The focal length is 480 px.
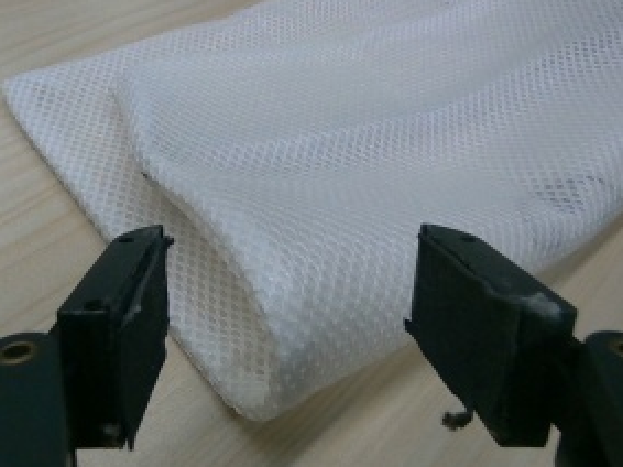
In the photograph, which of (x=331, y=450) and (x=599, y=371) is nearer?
(x=599, y=371)

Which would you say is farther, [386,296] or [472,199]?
[472,199]

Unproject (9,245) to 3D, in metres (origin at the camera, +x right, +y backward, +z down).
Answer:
(-0.110, -0.161, 0.004)

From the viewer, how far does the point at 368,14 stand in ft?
0.997

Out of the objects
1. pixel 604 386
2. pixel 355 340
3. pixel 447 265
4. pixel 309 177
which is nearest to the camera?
pixel 604 386

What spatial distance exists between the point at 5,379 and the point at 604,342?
0.253 feet

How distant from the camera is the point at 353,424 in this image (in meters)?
0.153

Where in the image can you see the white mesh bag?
(403, 139)

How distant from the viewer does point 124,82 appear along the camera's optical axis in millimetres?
214

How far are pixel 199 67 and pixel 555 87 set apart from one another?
0.180 meters

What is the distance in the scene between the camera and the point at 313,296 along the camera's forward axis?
0.450ft

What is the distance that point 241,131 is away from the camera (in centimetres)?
20.9

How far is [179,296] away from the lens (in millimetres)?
162

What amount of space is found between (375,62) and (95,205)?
0.554 feet

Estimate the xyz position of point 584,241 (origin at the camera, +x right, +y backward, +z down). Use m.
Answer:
(0.111, -0.211, 0.003)

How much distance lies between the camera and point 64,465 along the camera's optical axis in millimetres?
46

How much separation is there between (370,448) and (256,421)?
0.036m

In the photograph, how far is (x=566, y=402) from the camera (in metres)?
0.066
